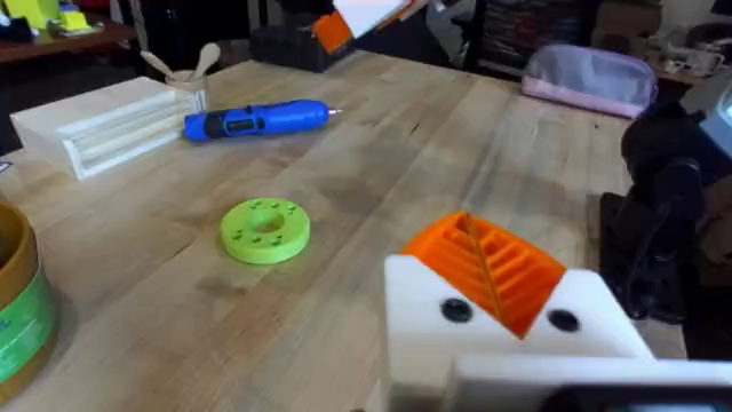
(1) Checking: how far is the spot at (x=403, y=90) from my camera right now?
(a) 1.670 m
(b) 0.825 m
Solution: b
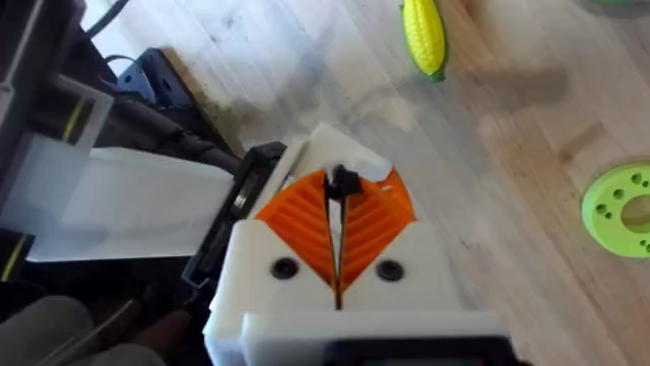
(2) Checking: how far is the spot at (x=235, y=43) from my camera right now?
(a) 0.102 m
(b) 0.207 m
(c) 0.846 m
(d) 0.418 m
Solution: d
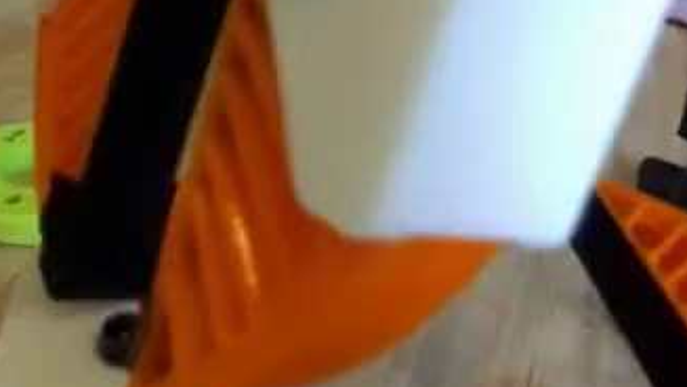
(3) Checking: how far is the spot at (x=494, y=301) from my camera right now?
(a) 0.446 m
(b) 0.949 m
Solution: a
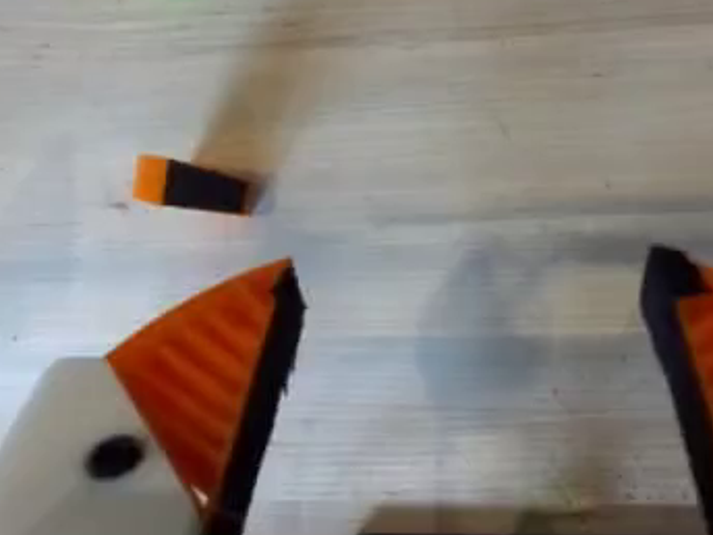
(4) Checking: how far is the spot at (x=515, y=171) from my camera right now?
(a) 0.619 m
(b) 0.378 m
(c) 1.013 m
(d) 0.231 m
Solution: b
